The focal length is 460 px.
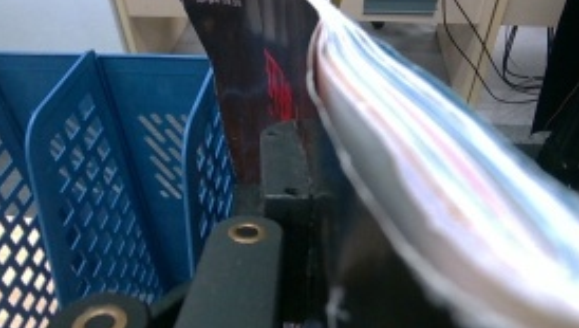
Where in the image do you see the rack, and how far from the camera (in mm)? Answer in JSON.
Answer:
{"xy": [64, 183], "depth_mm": 262}

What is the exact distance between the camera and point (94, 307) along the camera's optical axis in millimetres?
61

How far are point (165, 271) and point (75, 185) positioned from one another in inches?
6.94

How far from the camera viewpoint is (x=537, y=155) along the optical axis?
136.5 cm

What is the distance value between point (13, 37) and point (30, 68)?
4.960ft

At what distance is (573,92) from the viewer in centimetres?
115.8

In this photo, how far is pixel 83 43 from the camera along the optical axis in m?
1.52

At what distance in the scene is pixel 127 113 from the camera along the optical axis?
1.010 feet

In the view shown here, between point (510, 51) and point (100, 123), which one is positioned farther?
point (510, 51)

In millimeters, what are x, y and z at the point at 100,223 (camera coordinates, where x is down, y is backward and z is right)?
(41, -316, -132)

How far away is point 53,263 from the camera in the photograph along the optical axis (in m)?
0.25

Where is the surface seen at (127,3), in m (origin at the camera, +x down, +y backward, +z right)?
(-0.518, -1.419, -0.521)

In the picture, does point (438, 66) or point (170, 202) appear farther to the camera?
point (438, 66)

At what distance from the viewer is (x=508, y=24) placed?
1.35m

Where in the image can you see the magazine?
[411,170]

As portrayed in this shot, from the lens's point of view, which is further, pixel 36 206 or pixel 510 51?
pixel 510 51

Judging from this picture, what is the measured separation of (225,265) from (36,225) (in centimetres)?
35.6

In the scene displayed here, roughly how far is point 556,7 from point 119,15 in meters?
1.32

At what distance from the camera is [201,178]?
9.59 inches
